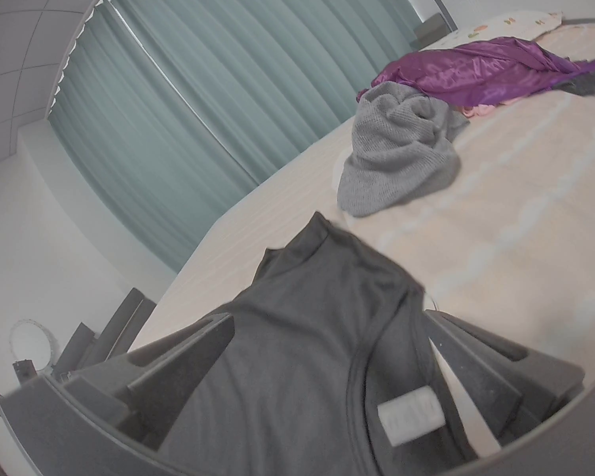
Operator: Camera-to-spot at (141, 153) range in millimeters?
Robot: 1527mm
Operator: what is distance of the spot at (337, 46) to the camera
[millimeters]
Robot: 967mm
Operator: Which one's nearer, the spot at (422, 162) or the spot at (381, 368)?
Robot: The spot at (381, 368)
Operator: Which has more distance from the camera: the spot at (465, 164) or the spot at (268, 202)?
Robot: The spot at (268, 202)
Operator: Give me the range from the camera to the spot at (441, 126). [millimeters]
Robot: 213mm
